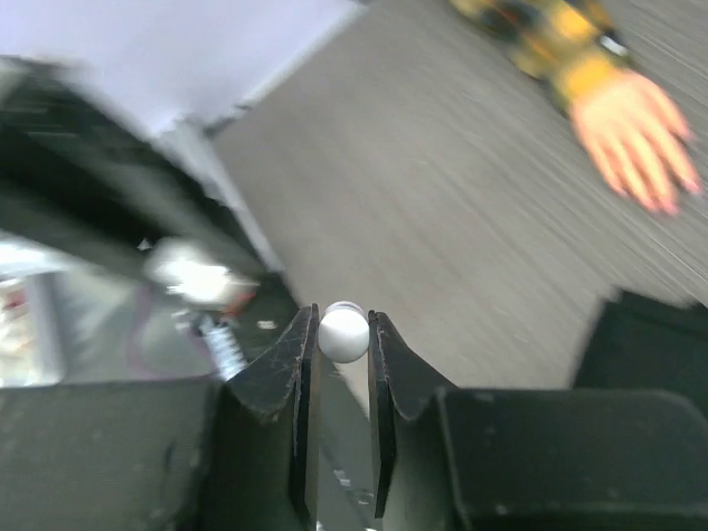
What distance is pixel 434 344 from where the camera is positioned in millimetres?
456

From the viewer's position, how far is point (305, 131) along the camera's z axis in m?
0.601

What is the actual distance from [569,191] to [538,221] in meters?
0.045

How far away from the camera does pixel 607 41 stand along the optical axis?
0.443 m

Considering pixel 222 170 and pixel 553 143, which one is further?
pixel 222 170

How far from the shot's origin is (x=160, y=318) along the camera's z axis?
596 mm

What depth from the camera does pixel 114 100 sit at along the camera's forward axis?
62.6 centimetres

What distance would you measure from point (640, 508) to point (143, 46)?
0.712m

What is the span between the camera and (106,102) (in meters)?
0.622

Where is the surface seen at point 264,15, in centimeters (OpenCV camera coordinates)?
(-13.2, -37.1, 64.4)

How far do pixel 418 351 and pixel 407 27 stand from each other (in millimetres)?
434

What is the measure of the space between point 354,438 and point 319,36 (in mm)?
557

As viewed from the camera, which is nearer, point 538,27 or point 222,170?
point 538,27

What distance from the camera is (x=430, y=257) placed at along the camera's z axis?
1.594ft

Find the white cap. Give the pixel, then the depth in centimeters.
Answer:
(343, 331), 12.9 centimeters

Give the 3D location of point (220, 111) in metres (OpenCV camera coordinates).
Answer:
(-0.214, -0.249, 0.704)

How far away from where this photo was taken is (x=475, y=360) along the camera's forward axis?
43.7cm

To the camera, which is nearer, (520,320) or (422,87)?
(520,320)
